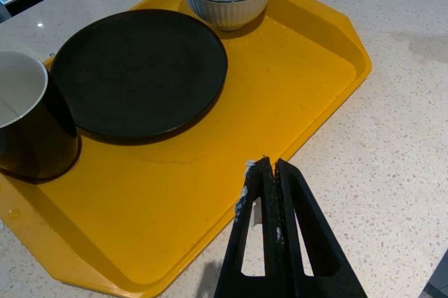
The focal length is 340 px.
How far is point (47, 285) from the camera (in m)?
0.299
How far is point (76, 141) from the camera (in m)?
0.345
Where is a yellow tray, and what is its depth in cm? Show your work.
Location: (167, 224)
Opposite edges: (22, 243), (371, 64)
Size in pixels = sqrt((371 - 22)^2 + (243 - 64)^2) = 392 px
Real size ≈ 41.5 cm
Depth = focal length * real size / size in pixels = 340 * 41.5 / 392 = 36.0 cm
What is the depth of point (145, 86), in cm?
39.5
